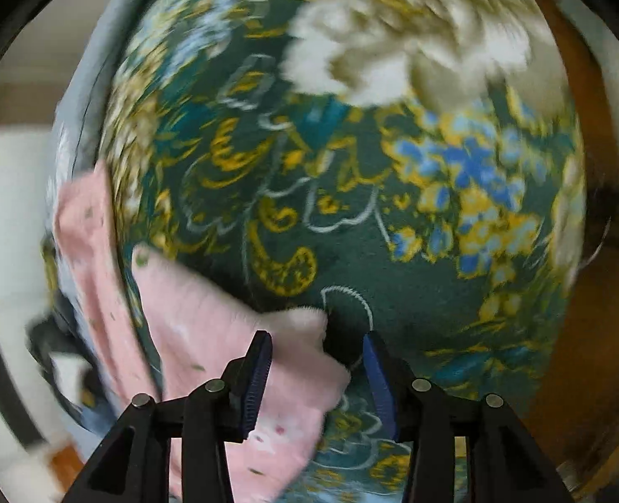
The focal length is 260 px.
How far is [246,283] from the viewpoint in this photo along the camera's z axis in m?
0.193

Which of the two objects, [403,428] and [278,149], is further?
[278,149]

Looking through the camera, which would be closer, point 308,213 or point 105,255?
point 308,213

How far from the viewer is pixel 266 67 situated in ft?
0.524

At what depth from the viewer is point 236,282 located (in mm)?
198

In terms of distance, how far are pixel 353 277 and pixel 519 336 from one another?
120mm

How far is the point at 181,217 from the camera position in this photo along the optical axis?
0.718 ft

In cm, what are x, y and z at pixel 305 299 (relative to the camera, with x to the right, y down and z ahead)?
(-0.2, 3.3, 17.2)

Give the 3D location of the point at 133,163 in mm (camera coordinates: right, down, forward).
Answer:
(-225, -117, 257)

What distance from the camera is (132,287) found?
0.290 m

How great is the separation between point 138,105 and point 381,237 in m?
0.351

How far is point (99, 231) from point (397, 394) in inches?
17.46

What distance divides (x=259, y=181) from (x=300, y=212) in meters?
0.040

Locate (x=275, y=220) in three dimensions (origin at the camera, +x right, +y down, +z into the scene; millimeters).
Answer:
(-24, -22, 175)

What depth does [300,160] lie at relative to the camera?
0.160 m

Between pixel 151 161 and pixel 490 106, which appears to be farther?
pixel 151 161

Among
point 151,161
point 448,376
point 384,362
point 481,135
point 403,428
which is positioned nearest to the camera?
point 403,428

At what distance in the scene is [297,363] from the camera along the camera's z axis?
130 millimetres

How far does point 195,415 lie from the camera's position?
0.190ft

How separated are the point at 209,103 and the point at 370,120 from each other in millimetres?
147

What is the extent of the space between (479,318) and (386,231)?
0.260ft

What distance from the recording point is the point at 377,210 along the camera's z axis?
0.144 m

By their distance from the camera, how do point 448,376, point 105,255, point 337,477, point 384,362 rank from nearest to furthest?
1. point 384,362
2. point 448,376
3. point 337,477
4. point 105,255
